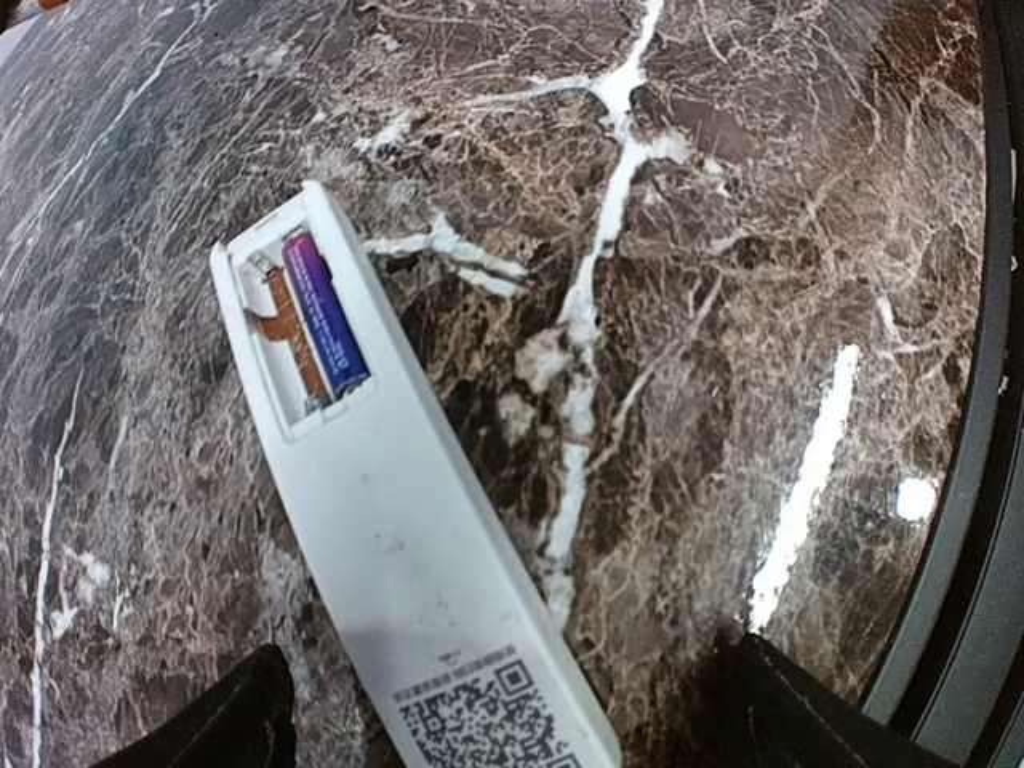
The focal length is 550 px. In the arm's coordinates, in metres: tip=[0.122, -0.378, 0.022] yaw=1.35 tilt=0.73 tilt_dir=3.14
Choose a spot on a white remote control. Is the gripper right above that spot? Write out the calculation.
White remote control: at (420, 594)
Where the gripper would land: (511, 676)
Offset right in the picture ≈ -0.014 m
Offset up in the picture ≈ 0.017 m
Picture right, in the arm's axes = (cos(yaw), sin(yaw)) = (cos(1.35), sin(1.35)) = (0.219, 0.976)
Picture up, in the arm's axes = (-sin(yaw), cos(yaw)) = (-0.976, 0.219)
Move = offset right × picture right + offset up × picture up = -0.014 × (0.219, 0.976) + 0.017 × (-0.976, 0.219) = (-0.020, -0.010) m
Goal = tip + move = (0.122, -0.378) + (-0.020, -0.010) = (0.102, -0.388) m
Length of the move = √((-0.020)² + (-0.010)²) = 0.022 m
Lined up (within 0.02 m)? 0.022 ≥ 0.02, so no
